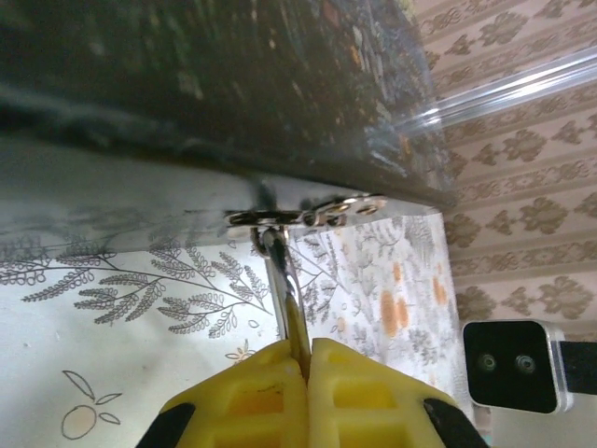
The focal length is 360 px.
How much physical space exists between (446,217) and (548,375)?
1.906 ft

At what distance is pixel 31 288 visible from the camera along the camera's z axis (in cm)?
9.0

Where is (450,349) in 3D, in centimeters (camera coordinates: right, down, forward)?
(20.4, 17.2, 49.7)

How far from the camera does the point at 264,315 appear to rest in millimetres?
167

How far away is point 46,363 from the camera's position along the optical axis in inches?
3.51

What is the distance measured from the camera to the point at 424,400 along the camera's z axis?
6.2 cm

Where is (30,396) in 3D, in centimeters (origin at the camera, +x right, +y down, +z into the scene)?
(-6.4, 4.1, 8.5)

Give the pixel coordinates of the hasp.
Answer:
[308,215]

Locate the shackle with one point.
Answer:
(283, 280)

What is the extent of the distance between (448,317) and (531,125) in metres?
0.416

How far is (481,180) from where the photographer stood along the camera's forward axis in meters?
0.697

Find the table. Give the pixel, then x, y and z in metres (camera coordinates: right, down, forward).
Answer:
[112, 355], at (-0.054, 0.038, 0.104)

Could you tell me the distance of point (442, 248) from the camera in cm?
59.5

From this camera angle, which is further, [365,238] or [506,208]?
[506,208]

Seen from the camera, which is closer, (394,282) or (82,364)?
(82,364)

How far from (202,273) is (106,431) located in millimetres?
58

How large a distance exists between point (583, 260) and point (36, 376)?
711mm

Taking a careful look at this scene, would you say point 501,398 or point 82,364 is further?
point 501,398

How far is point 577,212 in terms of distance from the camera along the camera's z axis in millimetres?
599

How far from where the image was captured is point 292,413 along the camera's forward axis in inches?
2.37
